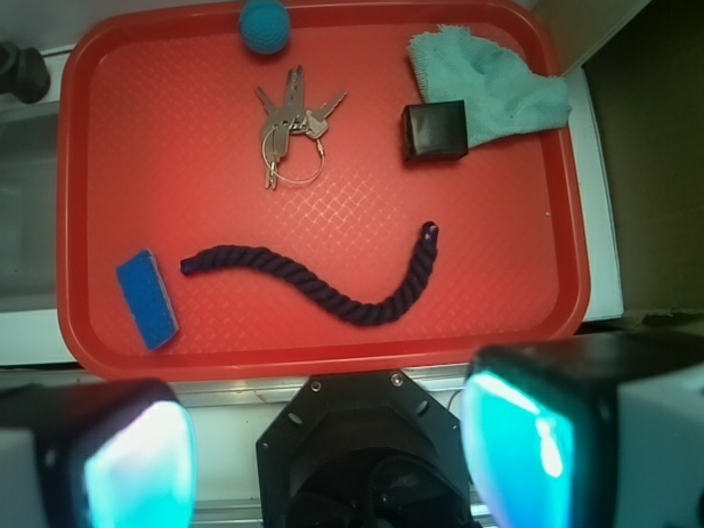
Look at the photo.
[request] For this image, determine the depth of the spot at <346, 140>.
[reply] The range from the camera to the spot at <346, 140> is 0.296m.
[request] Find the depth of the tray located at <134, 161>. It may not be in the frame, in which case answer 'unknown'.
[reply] The tray located at <134, 161> appears at a camera distance of 0.282m.
